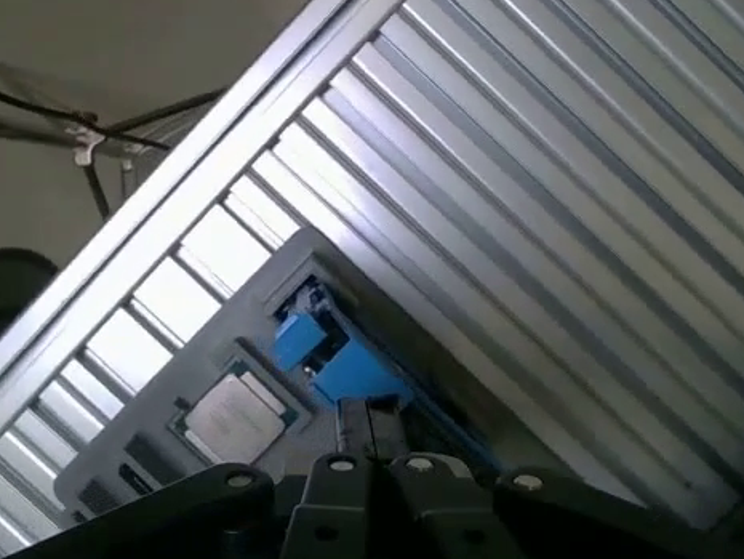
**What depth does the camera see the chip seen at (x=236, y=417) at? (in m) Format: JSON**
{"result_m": 0.332}

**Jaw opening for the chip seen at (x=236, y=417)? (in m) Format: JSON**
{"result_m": 0.045}

